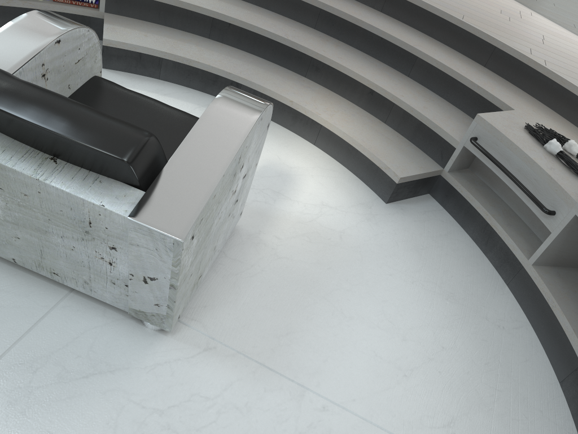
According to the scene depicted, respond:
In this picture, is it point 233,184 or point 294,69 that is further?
point 294,69

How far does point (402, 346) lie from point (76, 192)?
1.27 metres

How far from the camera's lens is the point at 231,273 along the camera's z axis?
190cm

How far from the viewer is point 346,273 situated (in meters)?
2.08

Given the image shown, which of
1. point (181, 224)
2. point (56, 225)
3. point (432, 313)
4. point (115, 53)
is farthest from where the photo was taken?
point (115, 53)

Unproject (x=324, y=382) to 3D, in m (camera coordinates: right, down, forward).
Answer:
(0.12, 0.60, 1.65)

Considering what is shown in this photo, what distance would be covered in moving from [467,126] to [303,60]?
1.02 m

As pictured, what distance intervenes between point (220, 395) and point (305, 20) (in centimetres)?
245

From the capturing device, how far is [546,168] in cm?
220

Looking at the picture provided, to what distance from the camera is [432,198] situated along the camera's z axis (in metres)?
2.74

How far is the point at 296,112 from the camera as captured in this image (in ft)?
9.08

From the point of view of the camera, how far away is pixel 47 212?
1.33 meters

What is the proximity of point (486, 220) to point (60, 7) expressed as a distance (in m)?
2.57

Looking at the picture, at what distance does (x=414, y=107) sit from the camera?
107 inches

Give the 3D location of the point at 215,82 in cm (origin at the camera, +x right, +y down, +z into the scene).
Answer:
(-41, -67, 283)

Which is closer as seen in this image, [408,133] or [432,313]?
[432,313]

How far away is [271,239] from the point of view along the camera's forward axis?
2104 millimetres

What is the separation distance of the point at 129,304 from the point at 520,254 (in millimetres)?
1717

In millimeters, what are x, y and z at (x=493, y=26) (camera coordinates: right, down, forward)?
(1309, -1126, 3211)

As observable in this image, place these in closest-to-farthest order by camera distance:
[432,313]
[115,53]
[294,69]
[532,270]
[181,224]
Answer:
[181,224] < [432,313] < [532,270] < [115,53] < [294,69]

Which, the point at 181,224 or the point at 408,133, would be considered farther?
the point at 408,133

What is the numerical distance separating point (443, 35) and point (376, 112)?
30.8 inches

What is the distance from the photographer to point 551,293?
2.10 metres
